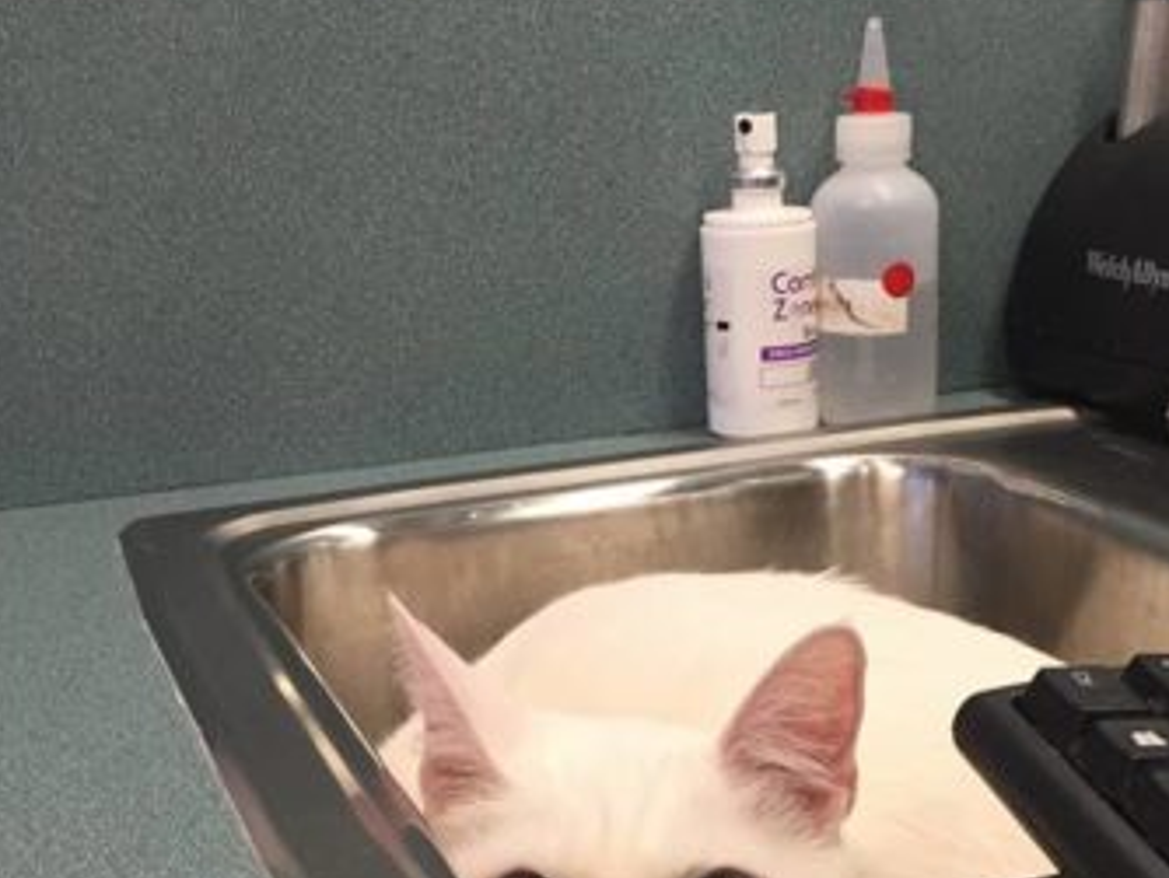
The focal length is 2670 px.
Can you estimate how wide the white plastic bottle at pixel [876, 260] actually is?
Approx. 2.2 inches.
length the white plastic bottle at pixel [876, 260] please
Approx. 7.5 inches.
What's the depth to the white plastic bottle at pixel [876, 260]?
Approx. 50.0 inches.
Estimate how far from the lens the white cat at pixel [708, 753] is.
Approx. 38.4 inches.
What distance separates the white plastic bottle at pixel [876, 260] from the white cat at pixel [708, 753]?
Approx. 15.0 inches.
